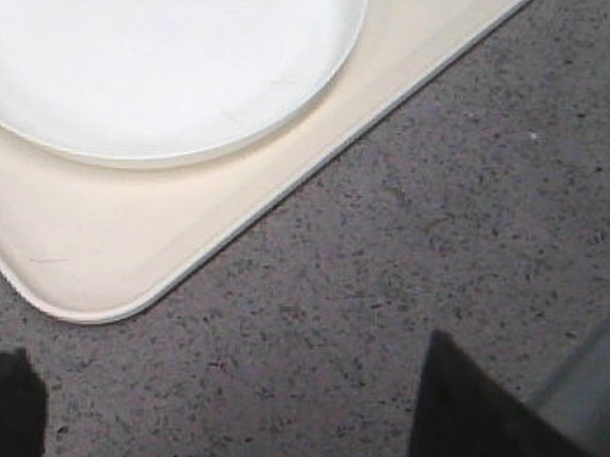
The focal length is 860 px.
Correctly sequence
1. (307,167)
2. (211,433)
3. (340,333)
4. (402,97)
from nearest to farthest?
(211,433)
(340,333)
(307,167)
(402,97)

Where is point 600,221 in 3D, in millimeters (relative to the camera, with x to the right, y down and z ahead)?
(109, -3, 334)

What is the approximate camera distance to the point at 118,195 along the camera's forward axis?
32.8 centimetres

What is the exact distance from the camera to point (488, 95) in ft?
1.19

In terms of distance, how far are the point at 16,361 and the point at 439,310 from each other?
220mm

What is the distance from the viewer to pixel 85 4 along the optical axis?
1.222 feet

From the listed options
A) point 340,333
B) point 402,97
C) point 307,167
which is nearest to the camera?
point 340,333

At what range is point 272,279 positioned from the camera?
316 millimetres

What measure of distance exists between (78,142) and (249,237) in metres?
0.08

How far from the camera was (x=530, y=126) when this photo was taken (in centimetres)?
35.4

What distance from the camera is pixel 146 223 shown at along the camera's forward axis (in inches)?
12.69

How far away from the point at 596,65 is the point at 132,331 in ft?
0.72

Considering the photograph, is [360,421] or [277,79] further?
[277,79]

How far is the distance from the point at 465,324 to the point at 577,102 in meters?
0.11

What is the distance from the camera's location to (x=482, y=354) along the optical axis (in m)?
0.30

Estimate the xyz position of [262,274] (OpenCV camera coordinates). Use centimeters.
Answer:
(-1.6, 1.7, 31.7)

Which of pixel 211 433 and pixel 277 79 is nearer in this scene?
pixel 211 433

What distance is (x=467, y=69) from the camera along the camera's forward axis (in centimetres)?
36.8

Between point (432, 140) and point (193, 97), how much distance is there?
0.10 metres

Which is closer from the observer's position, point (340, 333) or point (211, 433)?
point (211, 433)

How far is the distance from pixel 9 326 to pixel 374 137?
159 millimetres

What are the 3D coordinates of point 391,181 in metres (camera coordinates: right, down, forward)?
(0.034, -0.018, 0.339)

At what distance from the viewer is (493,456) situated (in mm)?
97
